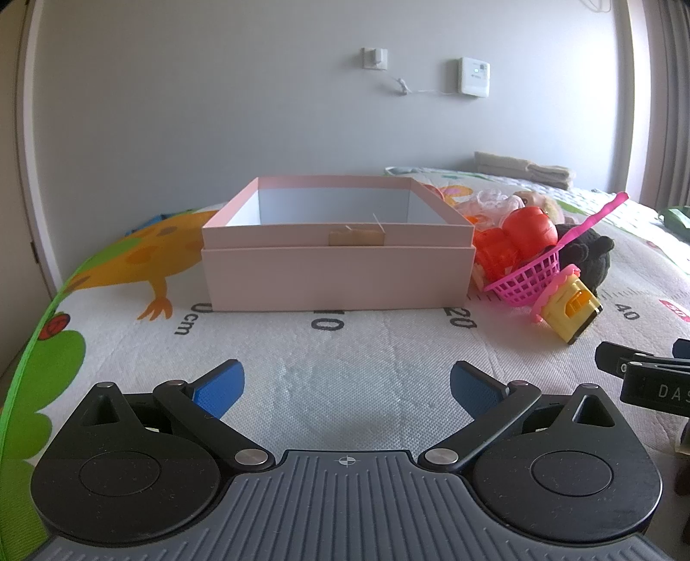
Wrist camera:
Query: Estimate the depth separation of point (271, 134) relative to point (305, 392).
Result: 77.8 centimeters
Query: How far off is point (389, 434) from whoever took this picture?
Result: 14.9 centimeters
Query: Measure point (529, 440) to point (271, 134), straight line.
Result: 107.5 centimeters
Query: How far back is point (466, 106) relative to point (529, 440), as seen by the camera?
Result: 86.8 centimeters
Query: How far into the scene is point (406, 133), counting from the camera?
Result: 97.1 centimeters
